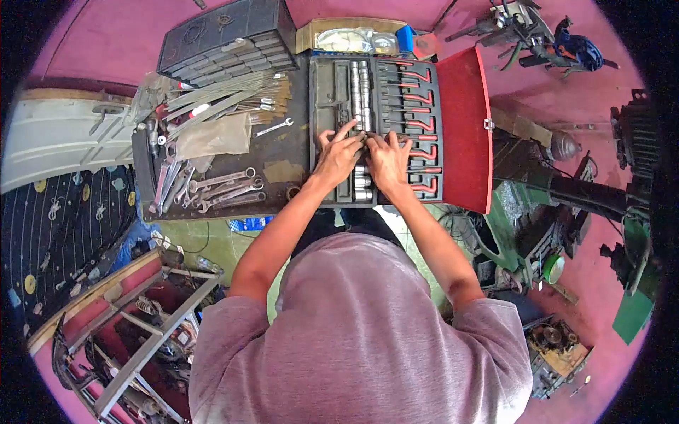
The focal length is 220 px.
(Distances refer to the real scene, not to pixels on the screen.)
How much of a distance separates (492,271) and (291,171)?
5.229 feet

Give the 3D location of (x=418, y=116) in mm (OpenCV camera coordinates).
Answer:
(204, -233, 464)

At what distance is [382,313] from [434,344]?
0.231ft

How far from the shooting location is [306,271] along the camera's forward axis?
14.83 inches

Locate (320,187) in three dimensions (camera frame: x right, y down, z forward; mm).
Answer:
(-27, -54, 451)

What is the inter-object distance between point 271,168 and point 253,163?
54 millimetres

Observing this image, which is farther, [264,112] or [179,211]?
[179,211]

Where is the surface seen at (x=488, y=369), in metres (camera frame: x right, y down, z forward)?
(0.154, 0.156, 0.131)

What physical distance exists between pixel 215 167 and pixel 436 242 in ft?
1.884

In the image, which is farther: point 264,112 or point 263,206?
point 263,206

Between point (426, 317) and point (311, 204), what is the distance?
304 millimetres

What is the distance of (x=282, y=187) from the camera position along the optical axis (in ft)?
1.784

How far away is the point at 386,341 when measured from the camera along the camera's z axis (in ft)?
0.604

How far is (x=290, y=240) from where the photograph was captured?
40.1 cm

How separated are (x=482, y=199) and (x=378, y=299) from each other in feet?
1.044

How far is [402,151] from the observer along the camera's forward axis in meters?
0.423

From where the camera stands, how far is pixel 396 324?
0.663 ft

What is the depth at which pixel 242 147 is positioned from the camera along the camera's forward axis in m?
0.500

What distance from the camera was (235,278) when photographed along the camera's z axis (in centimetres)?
34.5

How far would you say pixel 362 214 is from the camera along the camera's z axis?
2.897ft
